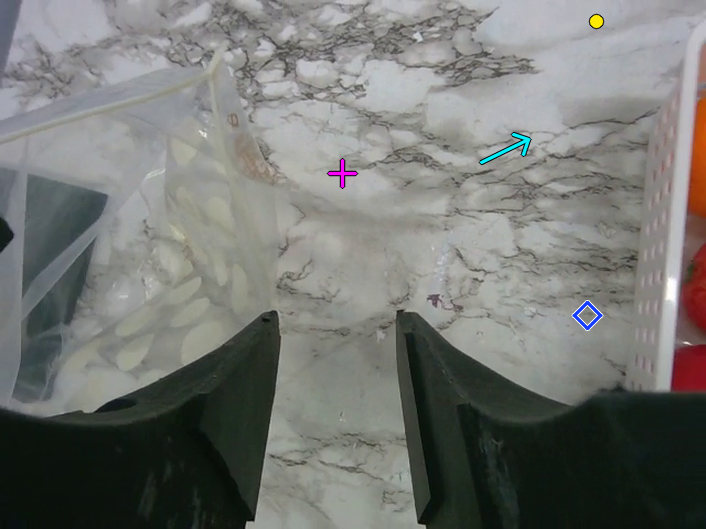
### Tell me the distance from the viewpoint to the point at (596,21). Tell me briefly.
The point at (596,21) is at a depth of 282 mm.

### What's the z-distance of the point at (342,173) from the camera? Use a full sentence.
Measured from the camera, the point at (342,173) is 329 mm away.

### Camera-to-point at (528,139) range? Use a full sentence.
From the viewpoint of this photo, the point at (528,139) is 288 mm away.

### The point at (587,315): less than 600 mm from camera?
Yes.

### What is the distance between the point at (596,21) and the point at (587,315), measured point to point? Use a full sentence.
The vector from the point at (596,21) to the point at (587,315) has a length of 194 mm.

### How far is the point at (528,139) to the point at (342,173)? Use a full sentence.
The point at (342,173) lies at a distance from the point at (528,139) of about 133 mm.

